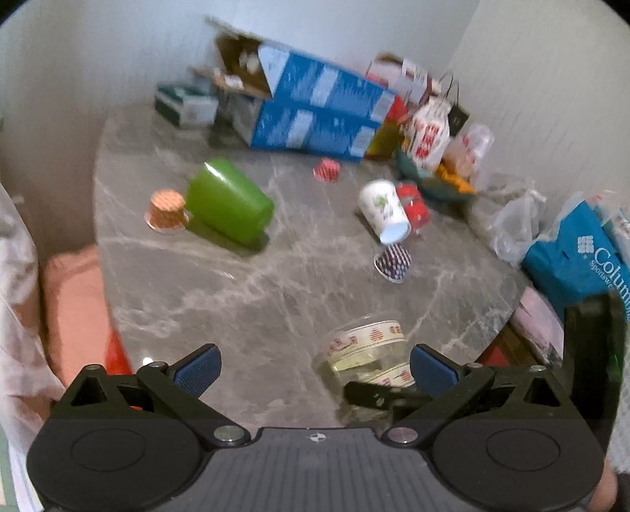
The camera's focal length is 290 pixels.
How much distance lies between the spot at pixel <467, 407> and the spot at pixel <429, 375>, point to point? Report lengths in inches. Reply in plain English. As the crow flies, the spot at pixel <467, 407> to the spot at pixel <429, 375> is 1.8 inches.
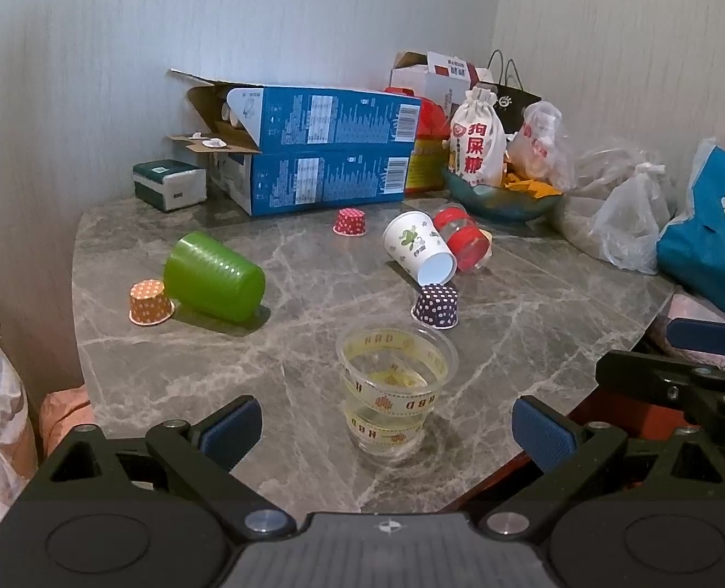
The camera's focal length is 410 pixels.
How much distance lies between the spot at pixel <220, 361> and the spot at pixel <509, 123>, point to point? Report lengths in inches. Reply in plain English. As the crow flies, the spot at pixel <220, 361> to the spot at pixel <509, 123> is 38.2 inches.
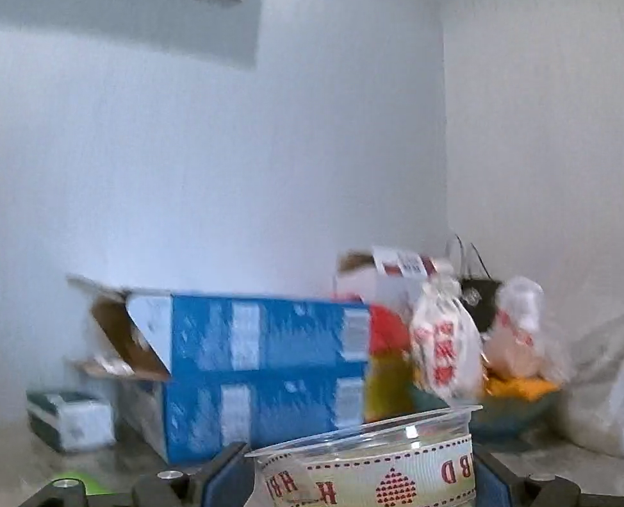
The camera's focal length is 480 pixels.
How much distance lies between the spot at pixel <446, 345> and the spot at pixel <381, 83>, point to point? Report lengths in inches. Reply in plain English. As the crow flies, the spot at pixel <446, 345> to the spot at pixel <381, 83> is 30.1 inches.
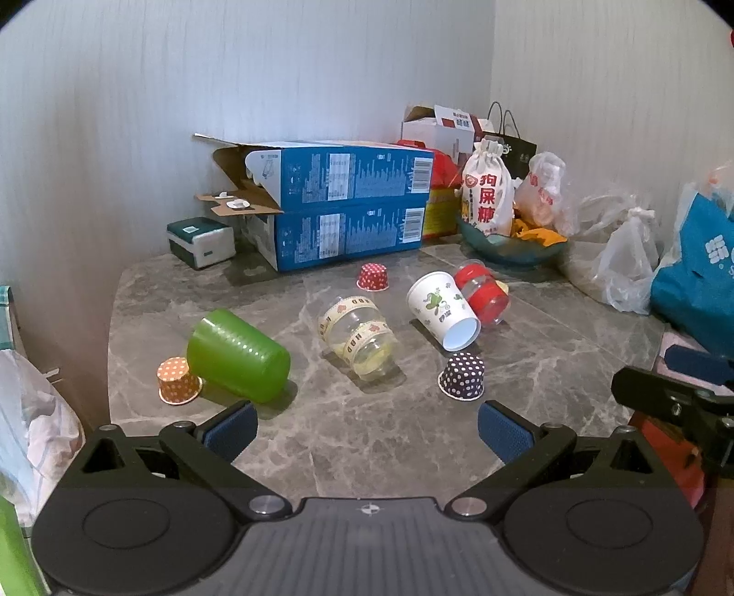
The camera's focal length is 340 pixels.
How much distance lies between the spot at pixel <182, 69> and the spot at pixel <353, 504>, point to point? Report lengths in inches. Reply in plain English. As the crow flies, the spot at pixel <182, 69> to the spot at pixel <353, 504> is 29.2 inches.
